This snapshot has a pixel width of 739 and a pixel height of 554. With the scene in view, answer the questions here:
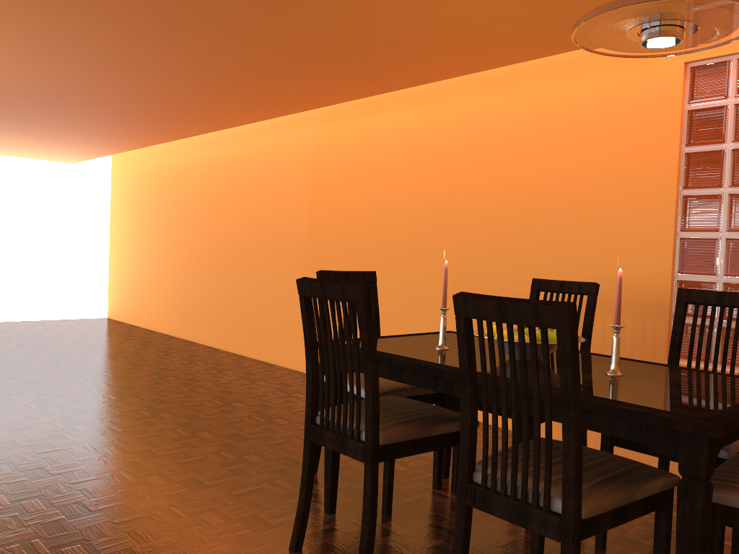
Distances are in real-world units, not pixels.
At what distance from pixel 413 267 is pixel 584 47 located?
6.92 feet

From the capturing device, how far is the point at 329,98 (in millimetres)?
3517

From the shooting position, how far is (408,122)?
3.82 m

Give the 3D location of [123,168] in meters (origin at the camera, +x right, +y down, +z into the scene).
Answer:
(-2.70, -1.19, 7.03)

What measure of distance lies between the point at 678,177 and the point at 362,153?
6.57 ft

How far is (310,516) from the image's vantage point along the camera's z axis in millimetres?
2108

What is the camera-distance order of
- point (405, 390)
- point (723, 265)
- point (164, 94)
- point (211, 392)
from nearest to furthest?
1. point (405, 390)
2. point (723, 265)
3. point (164, 94)
4. point (211, 392)

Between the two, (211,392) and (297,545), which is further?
(211,392)

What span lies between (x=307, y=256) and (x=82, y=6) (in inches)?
97.6

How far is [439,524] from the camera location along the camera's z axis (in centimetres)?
209

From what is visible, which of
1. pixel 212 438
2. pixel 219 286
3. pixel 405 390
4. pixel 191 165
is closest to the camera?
pixel 405 390

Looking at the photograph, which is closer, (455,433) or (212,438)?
(455,433)

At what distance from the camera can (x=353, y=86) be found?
3.24 m

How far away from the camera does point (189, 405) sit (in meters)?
3.50

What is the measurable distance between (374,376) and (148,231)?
5448 mm

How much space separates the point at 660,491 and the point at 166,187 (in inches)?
223

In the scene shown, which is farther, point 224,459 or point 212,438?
point 212,438

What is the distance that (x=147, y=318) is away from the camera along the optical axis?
655 cm

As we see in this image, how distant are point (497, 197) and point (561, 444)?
1.93 m

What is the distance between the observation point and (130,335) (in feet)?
19.8

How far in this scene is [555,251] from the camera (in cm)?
308

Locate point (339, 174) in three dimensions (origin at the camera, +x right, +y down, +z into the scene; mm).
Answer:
(-201, -689, 4288)

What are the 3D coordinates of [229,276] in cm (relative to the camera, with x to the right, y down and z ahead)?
(-117, 0, 535)
